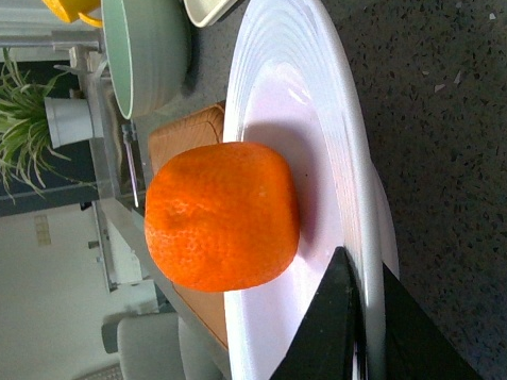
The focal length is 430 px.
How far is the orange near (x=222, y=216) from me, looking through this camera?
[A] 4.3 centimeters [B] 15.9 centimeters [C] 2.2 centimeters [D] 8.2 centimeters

[B] 15.9 centimeters

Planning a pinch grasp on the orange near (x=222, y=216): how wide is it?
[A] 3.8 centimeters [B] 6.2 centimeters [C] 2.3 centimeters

[B] 6.2 centimeters

